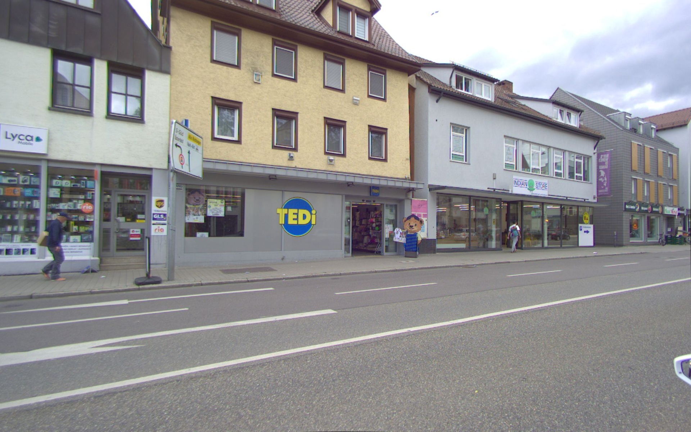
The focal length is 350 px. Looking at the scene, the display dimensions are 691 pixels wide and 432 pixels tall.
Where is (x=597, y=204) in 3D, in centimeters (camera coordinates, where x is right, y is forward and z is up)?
(2093, 2969, 116)

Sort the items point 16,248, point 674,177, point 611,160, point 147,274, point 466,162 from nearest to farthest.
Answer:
point 147,274 < point 16,248 < point 466,162 < point 611,160 < point 674,177

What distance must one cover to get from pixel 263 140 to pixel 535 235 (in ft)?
64.1

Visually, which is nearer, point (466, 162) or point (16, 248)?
point (16, 248)

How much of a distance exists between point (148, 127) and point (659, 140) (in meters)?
41.2

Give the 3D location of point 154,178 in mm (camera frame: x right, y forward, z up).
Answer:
(-6301, 11551, 1264)

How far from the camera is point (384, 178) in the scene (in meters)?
15.3

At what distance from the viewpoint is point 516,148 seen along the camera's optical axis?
21.8 m

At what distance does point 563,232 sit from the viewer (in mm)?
25773

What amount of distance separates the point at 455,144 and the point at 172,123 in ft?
47.6

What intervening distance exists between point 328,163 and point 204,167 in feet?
16.5

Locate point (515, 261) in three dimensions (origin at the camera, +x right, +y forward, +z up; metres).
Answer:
(6.81, 14.41, -1.69)

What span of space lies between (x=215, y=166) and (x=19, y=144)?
5.05 meters

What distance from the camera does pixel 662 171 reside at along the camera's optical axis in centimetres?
3298

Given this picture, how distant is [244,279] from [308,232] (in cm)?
501

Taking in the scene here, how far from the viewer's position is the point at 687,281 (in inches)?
362

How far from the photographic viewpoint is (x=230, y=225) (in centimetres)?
1307

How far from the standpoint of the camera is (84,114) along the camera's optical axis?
10.6m

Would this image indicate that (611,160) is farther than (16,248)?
Yes

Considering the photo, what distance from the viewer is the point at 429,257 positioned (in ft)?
50.3

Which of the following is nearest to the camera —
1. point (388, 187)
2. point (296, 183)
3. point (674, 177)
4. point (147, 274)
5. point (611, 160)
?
point (147, 274)

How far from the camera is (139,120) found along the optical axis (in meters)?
11.4

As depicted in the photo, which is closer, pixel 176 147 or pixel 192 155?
pixel 176 147
